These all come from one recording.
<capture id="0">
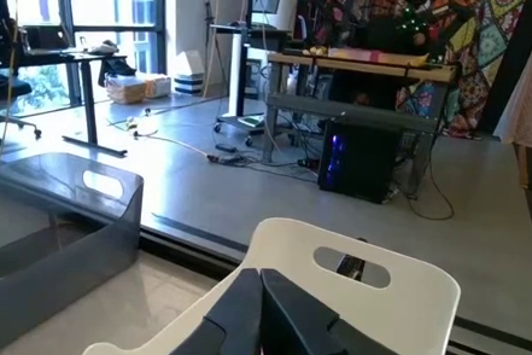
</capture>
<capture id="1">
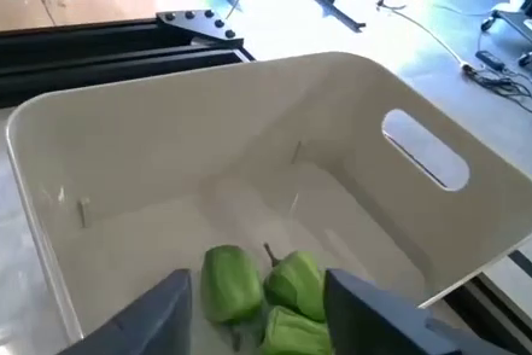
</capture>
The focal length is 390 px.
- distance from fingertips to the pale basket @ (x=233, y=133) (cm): 14
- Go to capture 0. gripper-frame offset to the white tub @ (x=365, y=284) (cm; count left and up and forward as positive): (-9, -9, 15)
